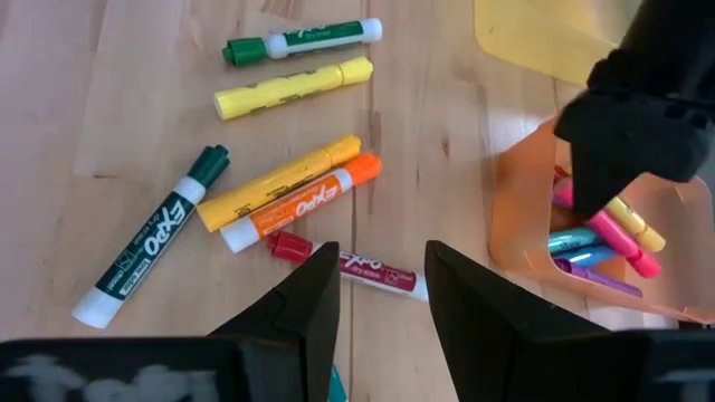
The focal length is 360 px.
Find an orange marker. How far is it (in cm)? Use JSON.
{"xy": [254, 227], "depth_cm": 22.2}
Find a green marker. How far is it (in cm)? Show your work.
Pixel: (97, 307)
Endpoints: (142, 227), (166, 246)
Span in the image = √((166 − 142)² + (246 − 227)²) = 31 px
Real span ≈ 1.7 cm
Depth = focal length × real span / span in the image = 360 × 1.7 / 31 = 19.7 cm
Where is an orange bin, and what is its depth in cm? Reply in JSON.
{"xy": [674, 204], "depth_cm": 34.1}
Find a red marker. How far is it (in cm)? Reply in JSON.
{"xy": [365, 271], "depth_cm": 24.4}
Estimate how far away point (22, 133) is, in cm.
20.4
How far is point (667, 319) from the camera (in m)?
0.36
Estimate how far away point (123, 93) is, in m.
0.23
